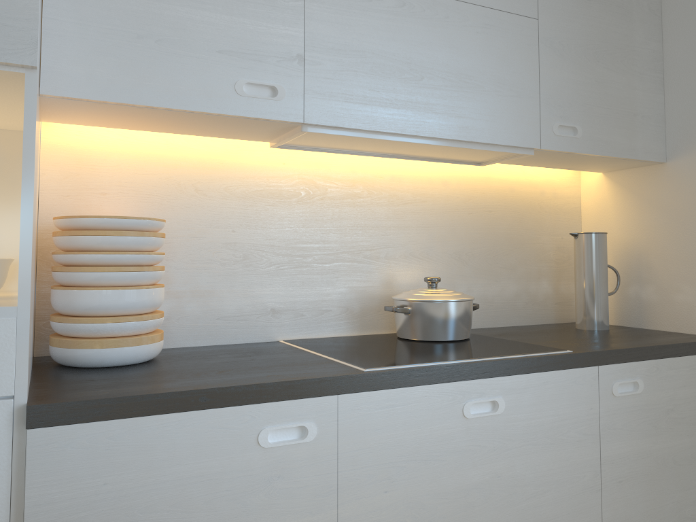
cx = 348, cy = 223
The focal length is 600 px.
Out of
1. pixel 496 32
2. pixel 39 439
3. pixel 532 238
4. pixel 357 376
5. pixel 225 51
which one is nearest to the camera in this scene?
pixel 39 439

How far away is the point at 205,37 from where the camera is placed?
143cm

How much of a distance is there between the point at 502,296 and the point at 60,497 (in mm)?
1652

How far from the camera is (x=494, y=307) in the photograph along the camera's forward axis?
2262mm

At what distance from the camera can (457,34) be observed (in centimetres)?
177

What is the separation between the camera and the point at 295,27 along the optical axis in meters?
1.53

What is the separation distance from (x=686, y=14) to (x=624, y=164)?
55cm

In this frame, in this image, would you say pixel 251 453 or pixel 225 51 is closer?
pixel 251 453

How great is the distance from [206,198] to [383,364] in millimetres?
748

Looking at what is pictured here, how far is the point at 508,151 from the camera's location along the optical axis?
1.86 meters

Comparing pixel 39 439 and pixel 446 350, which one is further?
pixel 446 350

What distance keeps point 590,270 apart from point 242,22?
1494 millimetres

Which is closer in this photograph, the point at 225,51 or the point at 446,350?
the point at 225,51

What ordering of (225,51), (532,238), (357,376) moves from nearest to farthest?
(357,376)
(225,51)
(532,238)

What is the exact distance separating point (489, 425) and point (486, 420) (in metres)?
0.02

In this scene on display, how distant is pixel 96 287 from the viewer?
1.41 m

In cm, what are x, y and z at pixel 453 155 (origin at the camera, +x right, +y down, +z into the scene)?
(34, -22, 195)

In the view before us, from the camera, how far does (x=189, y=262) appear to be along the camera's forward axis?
69.5 inches

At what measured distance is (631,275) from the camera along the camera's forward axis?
7.45ft

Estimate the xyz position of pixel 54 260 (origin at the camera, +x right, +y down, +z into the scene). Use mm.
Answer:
(-711, 91, 1458)

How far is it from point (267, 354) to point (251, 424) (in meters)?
0.40

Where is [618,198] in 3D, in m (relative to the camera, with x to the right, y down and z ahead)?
(1.05, -0.10, 2.33)

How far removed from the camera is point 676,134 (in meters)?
2.12
